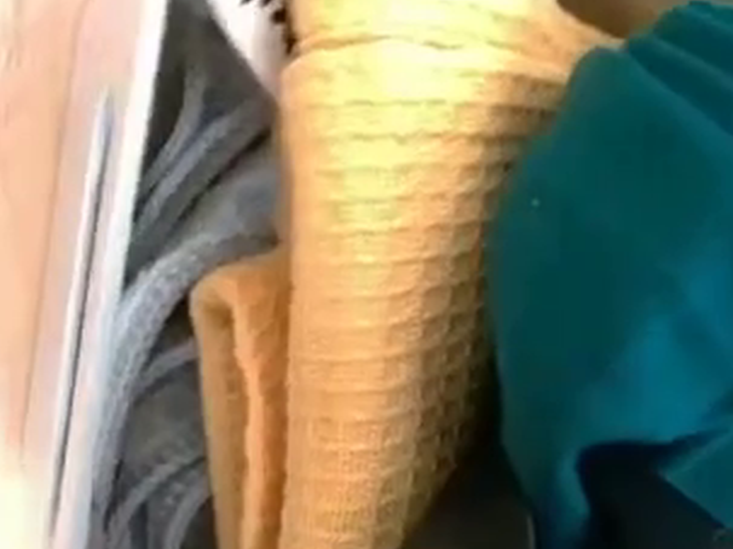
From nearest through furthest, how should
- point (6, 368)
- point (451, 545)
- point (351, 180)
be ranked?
point (451, 545), point (351, 180), point (6, 368)

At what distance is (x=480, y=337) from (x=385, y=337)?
0.014 meters

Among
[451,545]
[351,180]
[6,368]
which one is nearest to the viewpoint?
[451,545]

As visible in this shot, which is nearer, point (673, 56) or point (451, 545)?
point (451, 545)

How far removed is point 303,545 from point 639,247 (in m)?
0.053

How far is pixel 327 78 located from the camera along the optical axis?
0.288 ft

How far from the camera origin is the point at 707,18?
98mm

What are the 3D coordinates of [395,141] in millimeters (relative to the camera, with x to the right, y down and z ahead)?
(4, -15, 90)

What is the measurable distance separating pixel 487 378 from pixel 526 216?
0.074 feet

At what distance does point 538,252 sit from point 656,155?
0.057 feet

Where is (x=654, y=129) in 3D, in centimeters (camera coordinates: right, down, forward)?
(3.3, -1.7, 8.7)

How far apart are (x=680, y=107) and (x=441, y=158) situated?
2.8 cm

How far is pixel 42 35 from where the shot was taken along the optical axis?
0.151m

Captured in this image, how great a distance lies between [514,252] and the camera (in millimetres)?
92

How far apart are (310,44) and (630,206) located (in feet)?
0.129

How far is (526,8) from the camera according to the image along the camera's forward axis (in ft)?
0.324

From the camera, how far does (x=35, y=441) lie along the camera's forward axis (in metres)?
0.162

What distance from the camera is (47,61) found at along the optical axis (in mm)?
152

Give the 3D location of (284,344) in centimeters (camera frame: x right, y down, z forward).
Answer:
(-1.0, 0.9, 10.2)

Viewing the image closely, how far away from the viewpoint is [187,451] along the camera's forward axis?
13.0cm

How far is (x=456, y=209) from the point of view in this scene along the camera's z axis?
9.5cm
